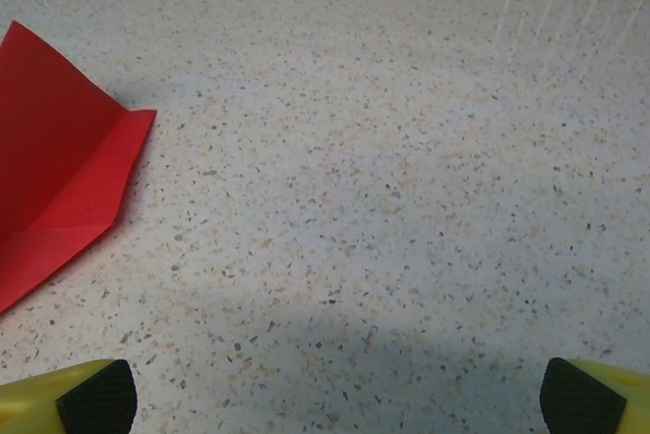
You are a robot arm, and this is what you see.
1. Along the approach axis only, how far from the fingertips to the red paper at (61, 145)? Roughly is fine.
6 in
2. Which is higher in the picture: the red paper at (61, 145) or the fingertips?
the red paper at (61, 145)
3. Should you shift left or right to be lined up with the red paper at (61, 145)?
left
